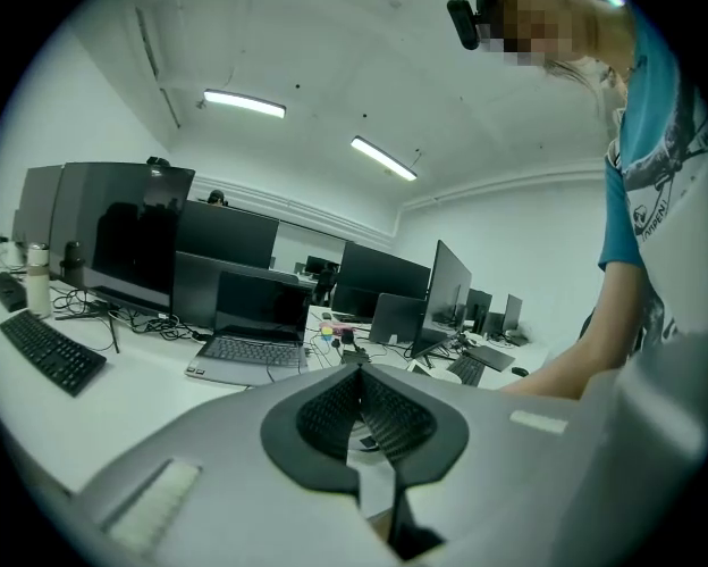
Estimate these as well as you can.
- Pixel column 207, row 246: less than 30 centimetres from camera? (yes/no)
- No.
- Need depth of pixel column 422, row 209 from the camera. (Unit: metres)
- About 3.309 metres from the camera.
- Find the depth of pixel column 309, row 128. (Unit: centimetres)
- That's 220.2 centimetres.
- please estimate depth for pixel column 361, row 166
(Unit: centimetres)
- About 295.8 centimetres.
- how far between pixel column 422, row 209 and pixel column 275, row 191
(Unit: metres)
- Somewhere around 2.921 metres.
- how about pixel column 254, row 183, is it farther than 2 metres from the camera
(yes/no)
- Yes.
